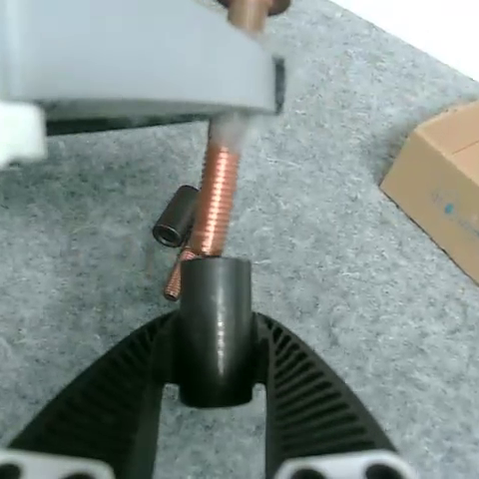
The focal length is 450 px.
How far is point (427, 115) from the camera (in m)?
0.36
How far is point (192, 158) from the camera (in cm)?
28.9
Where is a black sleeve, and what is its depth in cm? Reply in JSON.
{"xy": [216, 330], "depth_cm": 10.9}
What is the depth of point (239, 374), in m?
0.11
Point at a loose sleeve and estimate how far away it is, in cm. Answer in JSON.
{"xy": [176, 216], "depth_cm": 24.0}
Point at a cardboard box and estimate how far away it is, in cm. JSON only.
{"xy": [472, 230], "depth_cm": 25.3}
